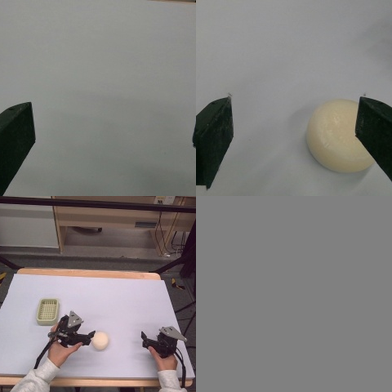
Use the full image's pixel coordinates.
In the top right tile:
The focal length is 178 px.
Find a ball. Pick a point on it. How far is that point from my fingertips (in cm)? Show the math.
Where the fingertips would meet: at (291, 109), depth ~ 11.4 cm
Ball: at (336, 136), depth ~ 14.9 cm
Ahead = object depth - fingertip depth = 14.9 - 11.4 = 3.5 cm
Right of the fingertips ~ 4.1 cm
Down from the fingertips ~ 2.4 cm
Distance = sqrt(ahead**2 + right**2 + down**2) = sqrt(3.5**2 + 4.1**2 + 2.4**2) = 5.9 cm
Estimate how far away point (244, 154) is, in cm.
17.2
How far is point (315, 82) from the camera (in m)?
0.23
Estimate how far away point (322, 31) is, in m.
0.29
